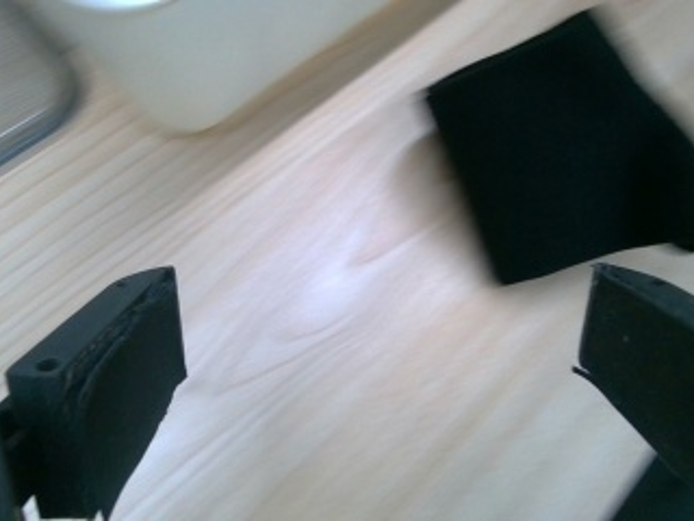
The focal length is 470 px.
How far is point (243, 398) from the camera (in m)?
0.175
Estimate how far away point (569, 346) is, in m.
0.188
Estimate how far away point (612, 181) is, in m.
0.168
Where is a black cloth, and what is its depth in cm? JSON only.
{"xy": [588, 179], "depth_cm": 17.0}
